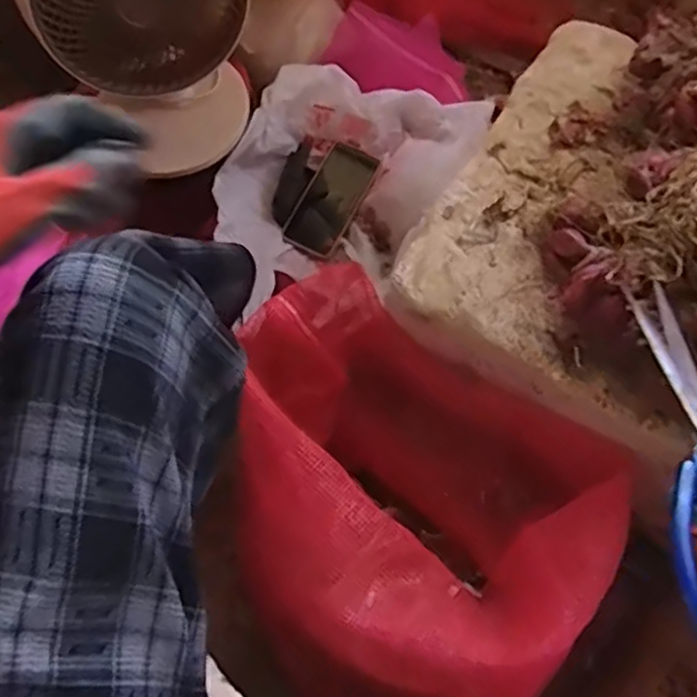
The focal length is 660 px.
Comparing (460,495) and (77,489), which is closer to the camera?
(77,489)

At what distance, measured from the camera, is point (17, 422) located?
15.87 inches

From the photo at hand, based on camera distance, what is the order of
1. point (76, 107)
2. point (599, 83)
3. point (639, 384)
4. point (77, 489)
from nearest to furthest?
point (76, 107)
point (77, 489)
point (639, 384)
point (599, 83)

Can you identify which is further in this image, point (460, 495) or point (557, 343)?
point (460, 495)

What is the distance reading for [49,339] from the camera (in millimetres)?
409

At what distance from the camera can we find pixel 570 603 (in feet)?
1.837

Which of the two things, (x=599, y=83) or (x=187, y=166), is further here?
(x=187, y=166)

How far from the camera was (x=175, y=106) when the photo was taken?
0.893 metres

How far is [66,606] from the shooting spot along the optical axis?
0.396 meters

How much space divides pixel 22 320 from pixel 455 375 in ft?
1.523

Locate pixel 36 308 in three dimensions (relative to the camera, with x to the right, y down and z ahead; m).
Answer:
(-0.200, -0.026, 0.421)

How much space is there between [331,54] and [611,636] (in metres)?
0.863

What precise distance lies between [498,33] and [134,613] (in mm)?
1275

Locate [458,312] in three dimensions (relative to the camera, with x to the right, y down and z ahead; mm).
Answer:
(101, -34, 610)

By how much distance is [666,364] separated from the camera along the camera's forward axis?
1.218 feet

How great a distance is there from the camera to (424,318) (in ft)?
2.048

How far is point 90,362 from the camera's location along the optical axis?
16.03 inches

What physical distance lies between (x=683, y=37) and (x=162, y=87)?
0.558 m

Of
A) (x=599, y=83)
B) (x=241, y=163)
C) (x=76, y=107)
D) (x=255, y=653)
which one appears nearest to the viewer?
(x=76, y=107)

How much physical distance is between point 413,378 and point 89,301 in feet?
1.398

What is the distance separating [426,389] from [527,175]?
0.259 metres

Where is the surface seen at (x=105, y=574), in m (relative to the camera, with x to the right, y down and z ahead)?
(-0.147, 0.136, 0.409)

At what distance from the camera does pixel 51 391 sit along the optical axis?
403 millimetres
